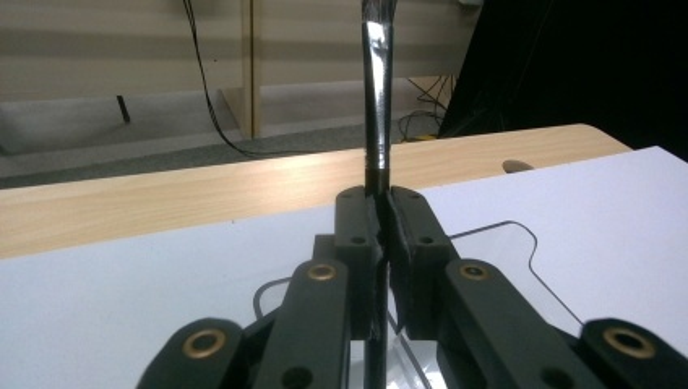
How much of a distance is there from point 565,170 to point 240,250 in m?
0.380

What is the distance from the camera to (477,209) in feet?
1.086

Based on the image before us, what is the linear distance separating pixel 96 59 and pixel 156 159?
0.421 m

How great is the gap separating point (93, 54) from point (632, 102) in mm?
1595

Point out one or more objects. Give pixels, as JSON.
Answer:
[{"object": "brush handle", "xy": [377, 104]}]

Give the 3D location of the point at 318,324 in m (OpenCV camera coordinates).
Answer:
(-0.004, 0.021, 0.057)

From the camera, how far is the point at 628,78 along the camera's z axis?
995mm

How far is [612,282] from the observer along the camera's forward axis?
0.947ft

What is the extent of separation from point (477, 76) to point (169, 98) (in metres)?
1.412

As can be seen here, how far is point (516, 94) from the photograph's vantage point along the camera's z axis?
1.383 meters

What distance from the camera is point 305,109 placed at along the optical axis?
1765 millimetres

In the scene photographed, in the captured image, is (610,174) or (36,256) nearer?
(36,256)

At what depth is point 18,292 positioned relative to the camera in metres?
0.203

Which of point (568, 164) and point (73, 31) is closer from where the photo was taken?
point (568, 164)

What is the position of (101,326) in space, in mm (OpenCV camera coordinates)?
(-137, 74, 197)

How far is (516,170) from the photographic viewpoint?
43.8cm

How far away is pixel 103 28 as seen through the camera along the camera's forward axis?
40.46 inches

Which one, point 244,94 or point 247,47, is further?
point 244,94
